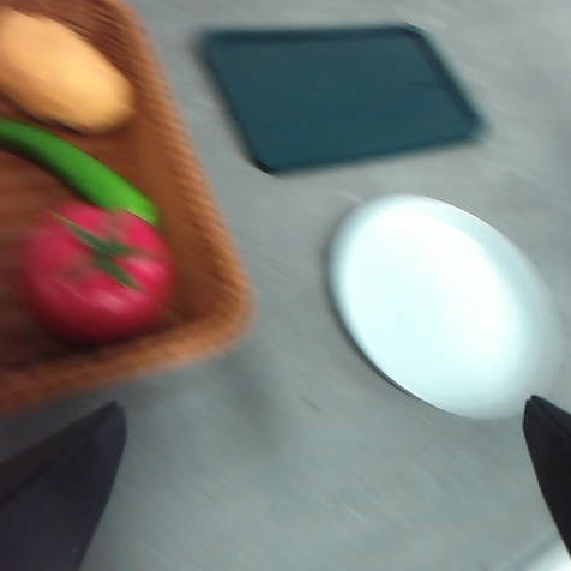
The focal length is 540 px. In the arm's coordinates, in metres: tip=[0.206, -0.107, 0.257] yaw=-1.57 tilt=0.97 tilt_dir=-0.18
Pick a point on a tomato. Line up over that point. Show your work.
Tomato: pixel (95, 271)
Where the gripper would land: (221, 557)
Gap right in the picture ≈ -0.089 m
Gap up in the picture ≈ 0.123 m
Picture right, in the arm's axes = (cos(yaw), sin(yaw)) = (cos(-1.57), sin(-1.57)) = (0.001, -1.000)
Picture up, in the arm's axes = (-sin(yaw), cos(yaw)) = (1.000, 0.001)
Move = gap right × picture right + gap up × picture up = -0.089 × (0.001, -1.000) + 0.123 × (1.000, 0.001) = (0.123, 0.089) m
Target = tip + move = (0.206, -0.107) + (0.123, 0.089) = (0.329, -0.018) m
Length of the move = √(0.123² + 0.089²) = 0.152 m
Lined up already (within 0.02 m)? 0.152 ≥ 0.02, so no
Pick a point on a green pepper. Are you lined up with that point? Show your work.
Green pepper: pixel (76, 168)
Where the gripper would land: (221, 557)
Gap right in the picture ≈ -0.124 m
Gap up in the picture ≈ 0.218 m
Picture right, in the arm's axes = (cos(yaw), sin(yaw)) = (cos(-1.57), sin(-1.57)) = (0.001, -1.000)
Picture up, in the arm's axes = (-sin(yaw), cos(yaw)) = (1.000, 0.001)
Move = gap right × picture right + gap up × picture up = -0.124 × (0.001, -1.000) + 0.218 × (1.000, 0.001) = (0.218, 0.124) m
Target = tip + move = (0.206, -0.107) + (0.218, 0.124) = (0.424, 0.017) m
Length of the move = √(0.218² + 0.124²) = 0.251 m
Lined up (within 0.02 m)? 0.251 ≥ 0.02, so no
